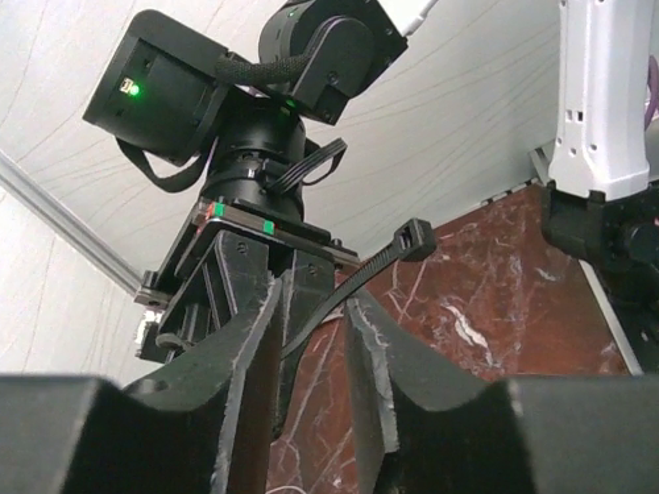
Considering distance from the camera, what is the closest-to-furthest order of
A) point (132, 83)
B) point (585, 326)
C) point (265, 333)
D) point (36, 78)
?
point (265, 333) → point (132, 83) → point (585, 326) → point (36, 78)

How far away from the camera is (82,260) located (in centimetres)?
90.6

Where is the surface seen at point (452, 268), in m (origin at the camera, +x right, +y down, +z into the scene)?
(0.163, 0.027, 0.691)

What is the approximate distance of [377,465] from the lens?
0.257 ft

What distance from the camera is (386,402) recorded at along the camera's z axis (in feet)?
0.231

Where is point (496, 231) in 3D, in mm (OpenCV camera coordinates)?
(221, -21, 692)

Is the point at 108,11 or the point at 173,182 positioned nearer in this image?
the point at 173,182

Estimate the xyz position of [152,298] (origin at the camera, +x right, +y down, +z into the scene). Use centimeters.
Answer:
(-8.6, 2.5, 24.8)

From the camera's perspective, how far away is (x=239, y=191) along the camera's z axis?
0.257 metres

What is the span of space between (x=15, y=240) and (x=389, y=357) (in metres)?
0.885

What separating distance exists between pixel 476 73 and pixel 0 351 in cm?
77.4

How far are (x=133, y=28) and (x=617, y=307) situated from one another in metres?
0.481

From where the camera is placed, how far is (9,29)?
0.673 meters

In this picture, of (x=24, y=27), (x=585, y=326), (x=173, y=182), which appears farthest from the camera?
(x=24, y=27)

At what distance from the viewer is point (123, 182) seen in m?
0.831

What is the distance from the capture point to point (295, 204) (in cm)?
28.2

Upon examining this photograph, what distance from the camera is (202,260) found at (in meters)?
0.214

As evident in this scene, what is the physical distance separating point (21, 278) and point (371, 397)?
0.861 meters

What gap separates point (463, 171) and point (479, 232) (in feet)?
0.405

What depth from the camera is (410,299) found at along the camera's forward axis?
0.700m

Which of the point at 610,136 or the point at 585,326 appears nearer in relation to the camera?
the point at 610,136

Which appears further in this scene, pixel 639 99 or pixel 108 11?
pixel 108 11

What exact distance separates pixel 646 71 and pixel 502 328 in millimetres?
300
